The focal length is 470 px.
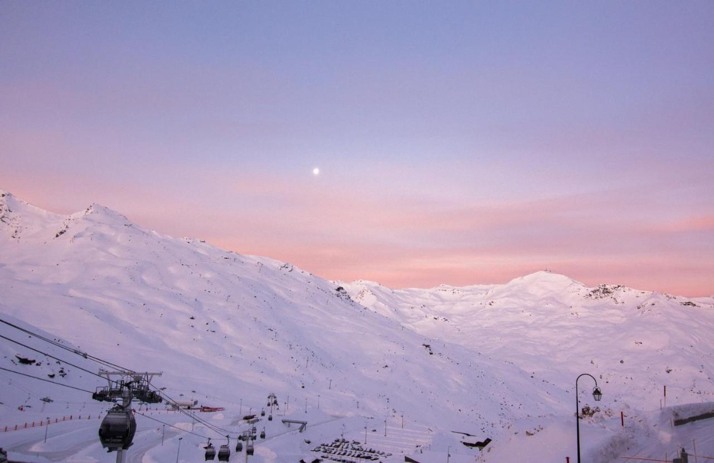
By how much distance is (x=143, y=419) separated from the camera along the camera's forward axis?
5784 centimetres

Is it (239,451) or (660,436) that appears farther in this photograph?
(239,451)

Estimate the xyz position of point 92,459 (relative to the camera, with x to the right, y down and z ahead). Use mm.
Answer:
(-22459, 19424, 40125)

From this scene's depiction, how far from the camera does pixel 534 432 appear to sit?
3622 centimetres

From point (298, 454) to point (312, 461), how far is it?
376 cm

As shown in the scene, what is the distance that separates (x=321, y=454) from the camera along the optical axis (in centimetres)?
5838

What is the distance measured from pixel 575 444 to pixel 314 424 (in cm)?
4684

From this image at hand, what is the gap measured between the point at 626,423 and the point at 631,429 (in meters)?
1.19

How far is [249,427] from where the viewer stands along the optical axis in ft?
204

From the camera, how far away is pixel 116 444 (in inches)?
1039

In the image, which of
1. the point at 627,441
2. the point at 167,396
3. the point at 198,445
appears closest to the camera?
the point at 627,441

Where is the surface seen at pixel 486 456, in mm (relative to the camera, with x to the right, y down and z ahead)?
(9920, 17291, 36250)

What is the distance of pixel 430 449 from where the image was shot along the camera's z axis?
211ft

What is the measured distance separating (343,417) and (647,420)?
2025 inches

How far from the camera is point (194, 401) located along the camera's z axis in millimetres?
69062

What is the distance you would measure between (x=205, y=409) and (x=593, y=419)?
169 feet

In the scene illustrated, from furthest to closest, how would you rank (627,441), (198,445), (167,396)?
(167,396)
(198,445)
(627,441)

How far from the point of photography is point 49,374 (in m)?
66.4

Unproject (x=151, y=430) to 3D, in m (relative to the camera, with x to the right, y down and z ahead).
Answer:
(-23.06, 22.37, 52.94)

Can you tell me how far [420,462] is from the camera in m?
54.0

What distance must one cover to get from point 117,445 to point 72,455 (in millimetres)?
19186

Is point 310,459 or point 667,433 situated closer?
point 667,433

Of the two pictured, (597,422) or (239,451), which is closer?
(597,422)
